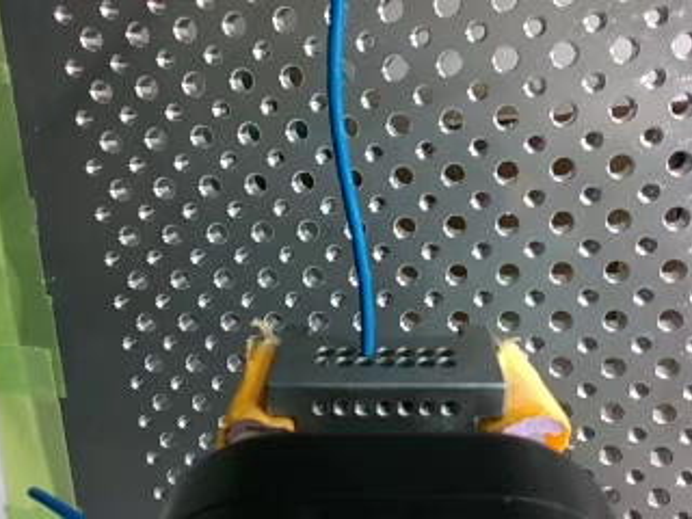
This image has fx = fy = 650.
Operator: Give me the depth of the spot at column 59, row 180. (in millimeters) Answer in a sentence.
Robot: In camera coordinates, the spot at column 59, row 180 has a depth of 286 mm.
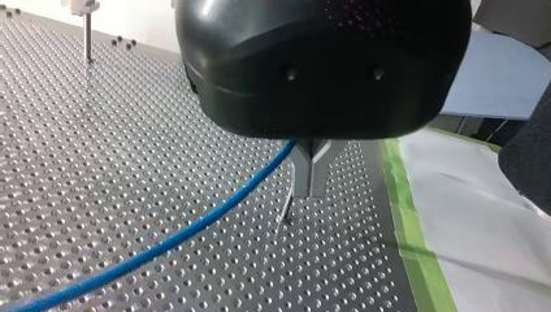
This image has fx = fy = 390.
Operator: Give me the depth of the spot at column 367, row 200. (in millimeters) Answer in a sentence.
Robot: In camera coordinates, the spot at column 367, row 200 has a depth of 579 mm.
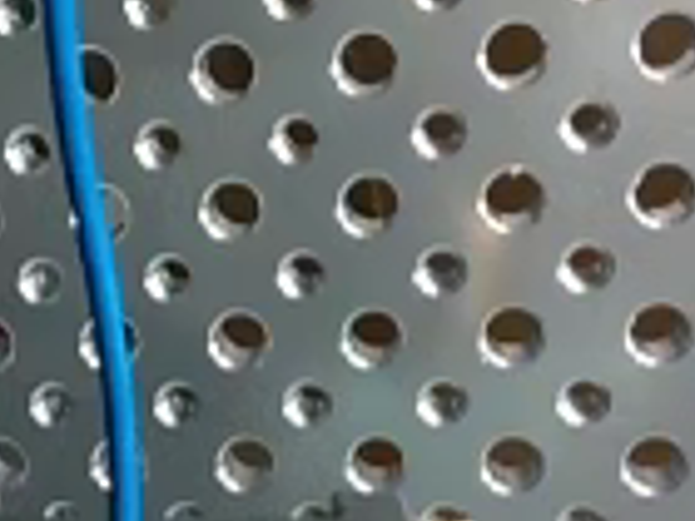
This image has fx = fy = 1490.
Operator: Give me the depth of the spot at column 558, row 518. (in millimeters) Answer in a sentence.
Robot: In camera coordinates, the spot at column 558, row 518 has a depth of 229 mm.
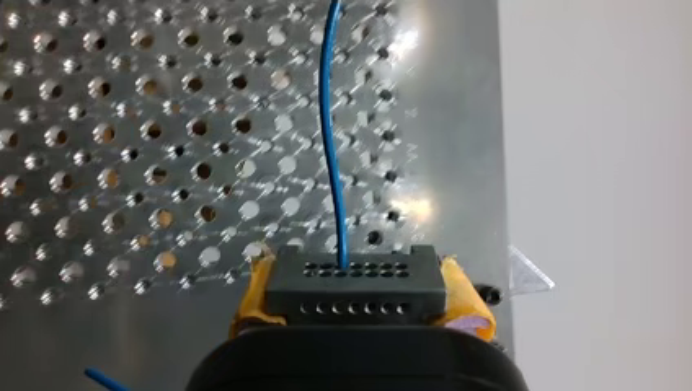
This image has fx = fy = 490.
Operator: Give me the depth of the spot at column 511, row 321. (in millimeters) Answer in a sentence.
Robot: In camera coordinates, the spot at column 511, row 321 has a depth of 261 mm.
